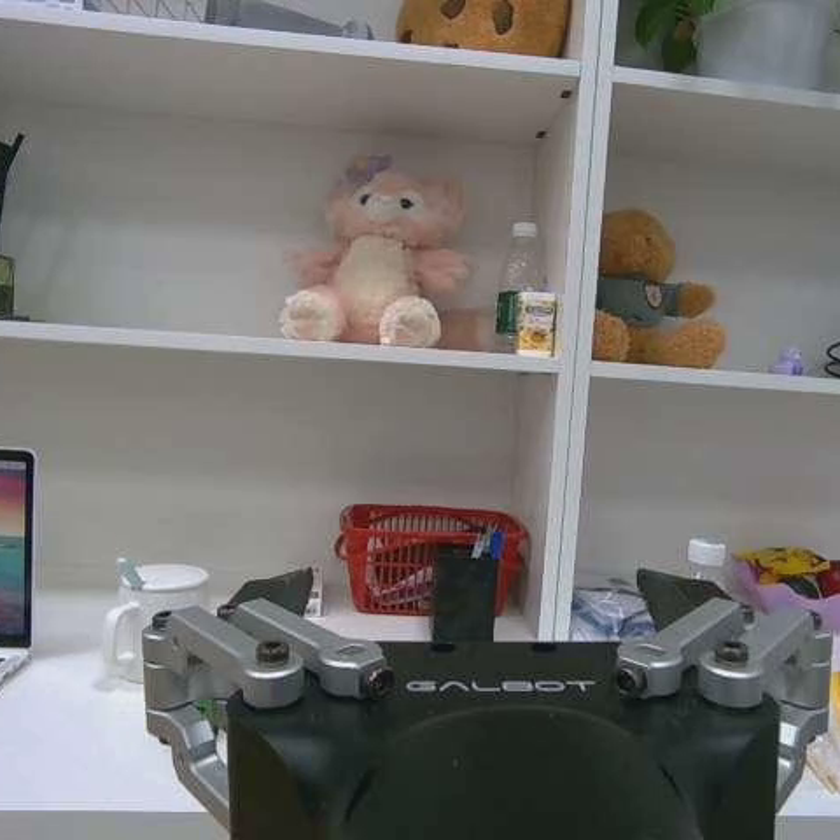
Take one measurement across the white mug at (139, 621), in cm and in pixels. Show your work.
Real size ≈ 12.1 cm
Edge pixels: (105, 660), (189, 566)
Size in the image = √((189 - 105)² + (660 - 566)²) = 126 px
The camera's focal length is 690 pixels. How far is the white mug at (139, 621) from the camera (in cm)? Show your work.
Distance = focal length · real size / size in the image = 690 · 12.1 / 126 = 66.3 cm
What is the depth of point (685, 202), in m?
1.056
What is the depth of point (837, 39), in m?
1.008
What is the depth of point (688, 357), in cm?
87.1
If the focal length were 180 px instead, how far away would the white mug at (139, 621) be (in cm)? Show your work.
Distance = focal length · real size / size in the image = 180 · 12.1 / 126 = 17.3 cm
